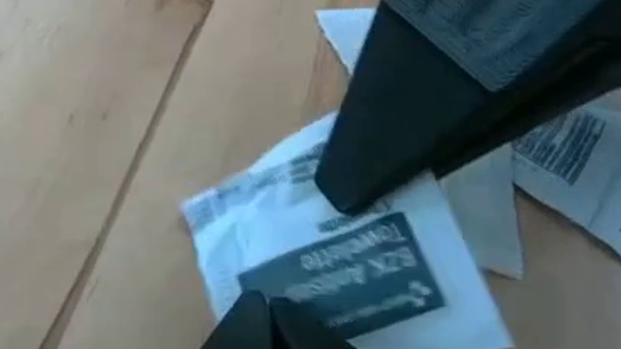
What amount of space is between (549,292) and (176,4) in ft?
0.408

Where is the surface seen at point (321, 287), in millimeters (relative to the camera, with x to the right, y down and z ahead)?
(2, 22, 108)

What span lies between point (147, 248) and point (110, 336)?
0.021 metres

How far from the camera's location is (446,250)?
4.23 inches

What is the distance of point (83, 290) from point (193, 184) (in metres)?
0.035

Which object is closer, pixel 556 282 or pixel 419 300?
pixel 419 300

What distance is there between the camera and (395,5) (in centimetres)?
10.2

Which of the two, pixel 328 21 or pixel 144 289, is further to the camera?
pixel 328 21

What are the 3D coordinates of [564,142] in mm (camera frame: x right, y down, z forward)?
(69, -8, 165)

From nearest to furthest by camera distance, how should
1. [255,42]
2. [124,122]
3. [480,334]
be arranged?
[480,334]
[124,122]
[255,42]

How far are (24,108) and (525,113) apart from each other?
0.354 feet

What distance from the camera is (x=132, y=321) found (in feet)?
0.334

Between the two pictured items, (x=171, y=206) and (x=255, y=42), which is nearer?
(x=171, y=206)

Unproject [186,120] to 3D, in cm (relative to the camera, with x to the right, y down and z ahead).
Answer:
(-3.1, -1.3, 13.5)

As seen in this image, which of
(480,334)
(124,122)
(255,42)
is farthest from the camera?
(255,42)

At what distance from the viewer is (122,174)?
0.396ft

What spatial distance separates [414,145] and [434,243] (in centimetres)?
2.0

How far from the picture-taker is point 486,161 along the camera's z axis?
0.154m

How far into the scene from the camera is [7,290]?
0.098 meters

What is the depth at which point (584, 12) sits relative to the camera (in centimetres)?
8.5

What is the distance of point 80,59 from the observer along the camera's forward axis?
13.7 cm

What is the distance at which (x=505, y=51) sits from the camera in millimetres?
92

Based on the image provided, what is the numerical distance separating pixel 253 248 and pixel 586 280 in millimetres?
84
